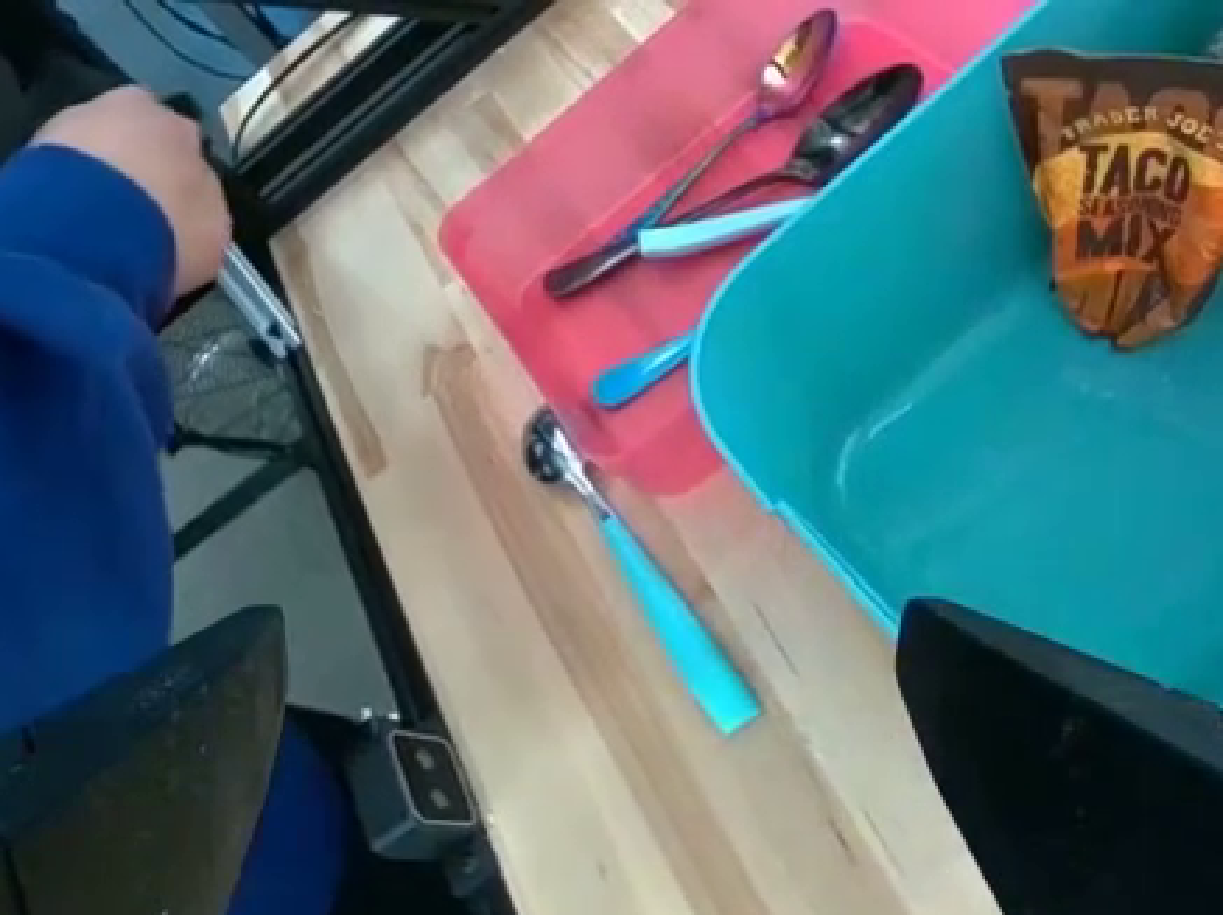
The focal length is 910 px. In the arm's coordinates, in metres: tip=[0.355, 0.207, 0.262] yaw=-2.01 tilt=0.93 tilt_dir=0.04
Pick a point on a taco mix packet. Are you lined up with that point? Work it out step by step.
Taco mix packet: pixel (1118, 191)
Spot straight below the gripper: (963, 821)
Error right in the picture ≈ 0.093 m
Error up in the picture ≈ 0.191 m
Picture right, in the arm's axes = (cos(yaw), sin(yaw)) = (cos(-2.01), sin(-2.01)) = (-0.425, -0.905)
Picture up, in the arm's axes = (-sin(yaw), cos(yaw)) = (0.905, -0.425)
Move = error right × picture right + error up × picture up = 0.093 × (-0.425, -0.905) + 0.191 × (0.905, -0.425) = (0.133, -0.165) m
Goal = tip + move = (0.355, 0.207) + (0.133, -0.165) = (0.488, 0.042) m
Distance to move = √(0.133² + (-0.165)²) = 0.212 m
Lined up (within 0.02 m)? 0.212 ≥ 0.02, so no
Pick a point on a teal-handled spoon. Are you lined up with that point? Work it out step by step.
Teal-handled spoon: pixel (650, 594)
Spot straight below the gripper: (963, 821)
Error right in the picture ≈ -0.107 m
Error up in the picture ≈ 0.098 m
Picture right, in the arm's axes = (cos(yaw), sin(yaw)) = (cos(-2.01), sin(-2.01)) = (-0.425, -0.905)
Picture up, in the arm's axes = (-sin(yaw), cos(yaw)) = (0.905, -0.425)
Move = error right × picture right + error up × picture up = -0.107 × (-0.425, -0.905) + 0.098 × (0.905, -0.425) = (0.134, 0.055) m
Goal = tip + move = (0.355, 0.207) + (0.134, 0.055) = (0.489, 0.262) m
Distance to move = √(0.134² + 0.055²) = 0.145 m
Lined up (within 0.02 m)? 0.145 ≥ 0.02, so no
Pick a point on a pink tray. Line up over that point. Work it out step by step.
Pink tray: pixel (603, 208)
Spot straight below the gripper: (963, 821)
Error right in the picture ≈ -0.124 m
Error up in the picture ≈ 0.327 m
Picture right, in the arm's axes = (cos(yaw), sin(yaw)) = (cos(-2.01), sin(-2.01)) = (-0.425, -0.905)
Picture up, in the arm's axes = (-sin(yaw), cos(yaw)) = (0.905, -0.425)
Move = error right × picture right + error up × picture up = -0.124 × (-0.425, -0.905) + 0.327 × (0.905, -0.425) = (0.349, -0.027) m
Goal = tip + move = (0.355, 0.207) + (0.349, -0.027) = (0.704, 0.180) m
Distance to move = √(0.349² + (-0.027)²) = 0.350 m
Already lined up (within 0.02 m)? 0.350 ≥ 0.02, so no
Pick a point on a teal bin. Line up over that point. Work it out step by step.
Teal bin: pixel (1036, 451)
Spot straight below the gripper: (963, 821)
Error right in the picture ≈ 0.051 m
Error up in the picture ≈ 0.132 m
Picture right, in the arm's axes = (cos(yaw), sin(yaw)) = (cos(-2.01), sin(-2.01)) = (-0.425, -0.905)
Picture up, in the arm's axes = (-sin(yaw), cos(yaw)) = (0.905, -0.425)
Move = error right × picture right + error up × picture up = 0.051 × (-0.425, -0.905) + 0.132 × (0.905, -0.425) = (0.098, -0.102) m
Goal = tip + move = (0.355, 0.207) + (0.098, -0.102) = (0.453, 0.105) m
Distance to move = √(0.098² + (-0.102)²) = 0.141 m
Already lined up (within 0.02 m)? 0.141 ≥ 0.02, so no
